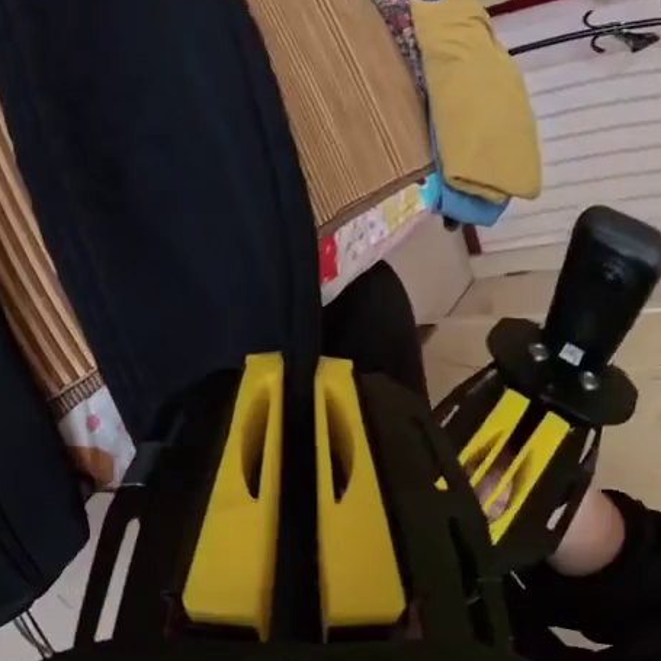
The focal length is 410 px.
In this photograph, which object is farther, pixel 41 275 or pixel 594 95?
pixel 594 95

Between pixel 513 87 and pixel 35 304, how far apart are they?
672 millimetres

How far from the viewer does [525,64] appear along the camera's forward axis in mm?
1656

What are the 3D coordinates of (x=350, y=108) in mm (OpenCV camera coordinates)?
(23, -229, 393)

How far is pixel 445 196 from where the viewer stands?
0.571 meters

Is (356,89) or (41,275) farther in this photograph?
(356,89)

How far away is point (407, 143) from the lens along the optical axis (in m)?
0.483

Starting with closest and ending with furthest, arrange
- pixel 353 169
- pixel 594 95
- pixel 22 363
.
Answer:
pixel 22 363 → pixel 353 169 → pixel 594 95

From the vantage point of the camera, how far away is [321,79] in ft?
1.174

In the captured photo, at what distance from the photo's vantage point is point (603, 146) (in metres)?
1.717

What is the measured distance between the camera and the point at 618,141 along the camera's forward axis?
1667 millimetres

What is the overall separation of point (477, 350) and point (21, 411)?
1.473 m

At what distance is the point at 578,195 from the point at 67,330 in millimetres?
2395

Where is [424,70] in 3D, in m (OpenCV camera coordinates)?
(0.139, -0.374, 0.524)

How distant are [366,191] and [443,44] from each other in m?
0.315

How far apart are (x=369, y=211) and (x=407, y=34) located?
1.125 ft

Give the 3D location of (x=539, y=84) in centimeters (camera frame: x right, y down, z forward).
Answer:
(103.1, -121.3, 169.4)

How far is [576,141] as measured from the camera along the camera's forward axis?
1.777 metres

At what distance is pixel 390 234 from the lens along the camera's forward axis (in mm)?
454

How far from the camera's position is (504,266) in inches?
89.50

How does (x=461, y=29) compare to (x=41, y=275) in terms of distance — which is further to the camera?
(x=461, y=29)

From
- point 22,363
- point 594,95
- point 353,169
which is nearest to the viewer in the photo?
point 22,363

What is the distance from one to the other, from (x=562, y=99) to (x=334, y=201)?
6.649 feet
